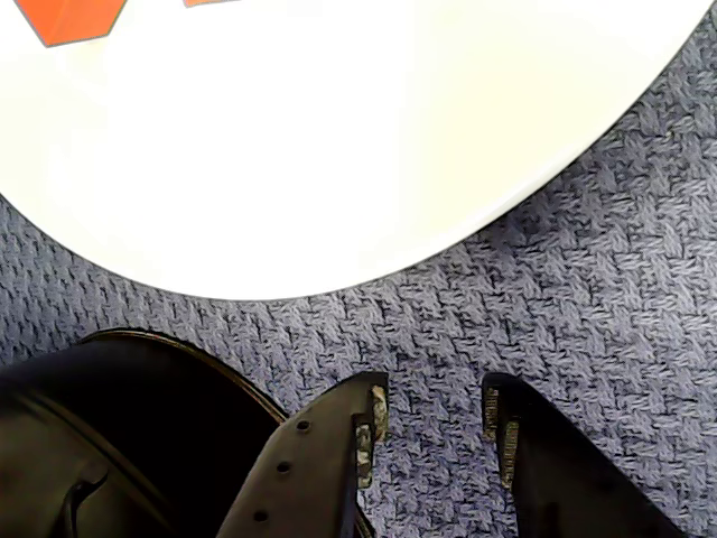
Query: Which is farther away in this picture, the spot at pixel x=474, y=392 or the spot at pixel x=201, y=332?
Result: The spot at pixel x=201, y=332
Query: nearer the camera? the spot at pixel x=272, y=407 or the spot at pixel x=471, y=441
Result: The spot at pixel x=471, y=441
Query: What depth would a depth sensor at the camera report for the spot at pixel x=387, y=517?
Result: 15.2 centimeters
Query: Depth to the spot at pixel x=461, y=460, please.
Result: 13.5 centimeters
